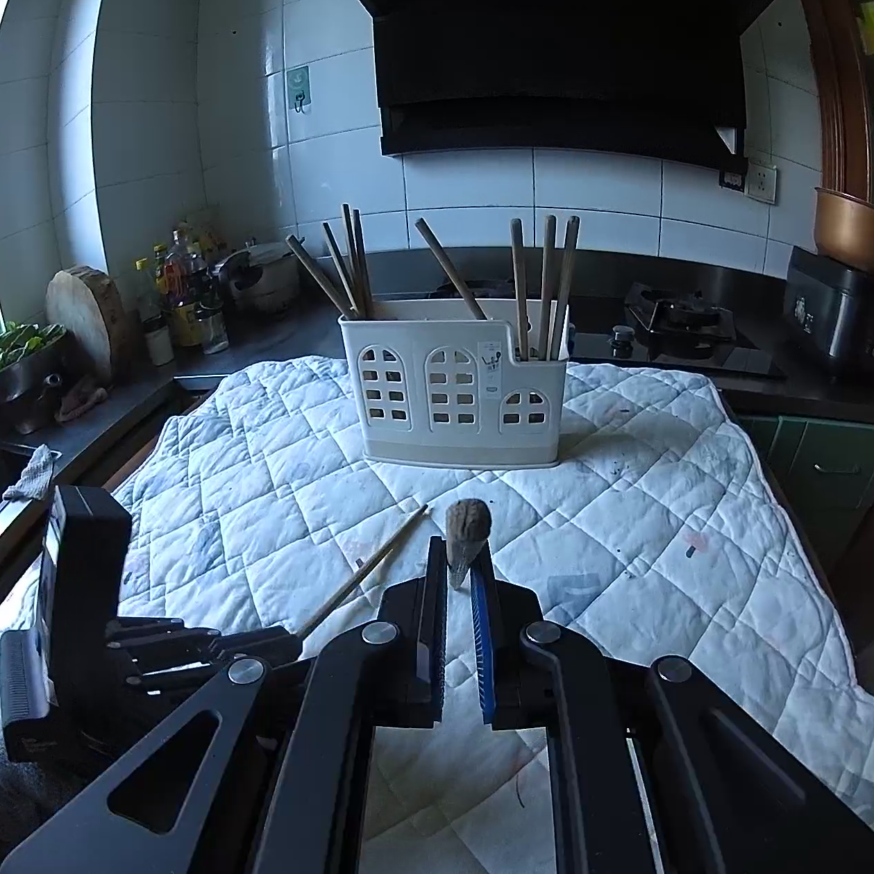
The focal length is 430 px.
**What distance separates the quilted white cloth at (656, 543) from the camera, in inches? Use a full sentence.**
The camera is separated from the quilted white cloth at (656, 543) by 11.9 inches.

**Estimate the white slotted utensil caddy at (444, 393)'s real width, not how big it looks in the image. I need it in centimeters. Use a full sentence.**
The white slotted utensil caddy at (444, 393) is roughly 18.6 centimeters across.

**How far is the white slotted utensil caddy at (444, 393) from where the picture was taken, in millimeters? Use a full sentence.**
The distance from the camera to the white slotted utensil caddy at (444, 393) is 363 millimeters.

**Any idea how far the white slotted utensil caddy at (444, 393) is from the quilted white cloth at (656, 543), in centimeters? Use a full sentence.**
Going straight from the white slotted utensil caddy at (444, 393) to the quilted white cloth at (656, 543) covers 21.5 centimeters.

